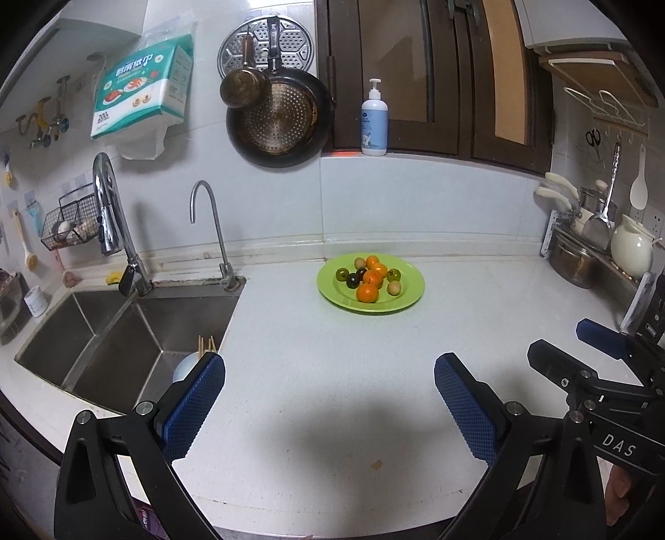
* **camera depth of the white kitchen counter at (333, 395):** 31 cm
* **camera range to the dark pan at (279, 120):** 43 cm
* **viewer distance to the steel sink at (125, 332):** 49 cm
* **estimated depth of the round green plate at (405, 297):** 47 cm
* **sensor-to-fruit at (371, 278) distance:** 49 cm
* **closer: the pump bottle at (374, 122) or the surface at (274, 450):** the surface at (274, 450)
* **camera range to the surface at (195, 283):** 58 cm
